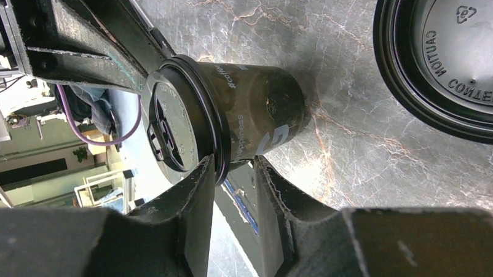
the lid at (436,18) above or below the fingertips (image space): Above
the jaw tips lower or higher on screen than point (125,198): Higher
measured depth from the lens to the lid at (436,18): 0.114 m
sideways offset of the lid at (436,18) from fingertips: Right 0.088 m
